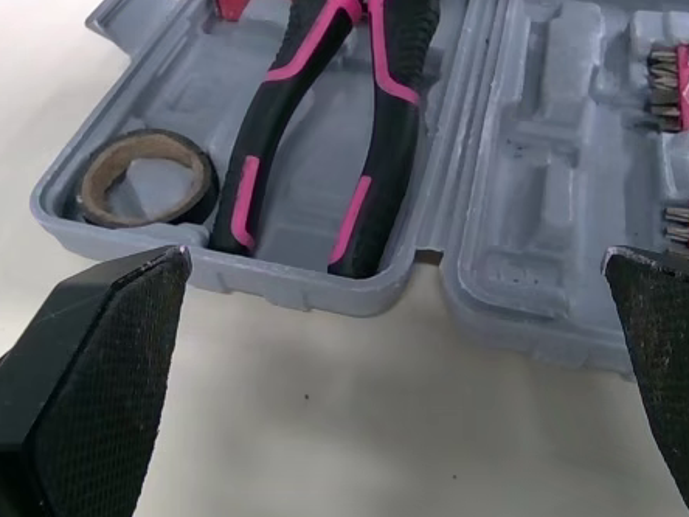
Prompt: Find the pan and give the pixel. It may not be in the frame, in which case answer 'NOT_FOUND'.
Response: NOT_FOUND

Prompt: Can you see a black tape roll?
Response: Yes

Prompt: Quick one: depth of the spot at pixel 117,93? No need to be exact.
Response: ~221 mm

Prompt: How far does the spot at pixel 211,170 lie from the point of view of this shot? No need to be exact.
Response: ~202 mm

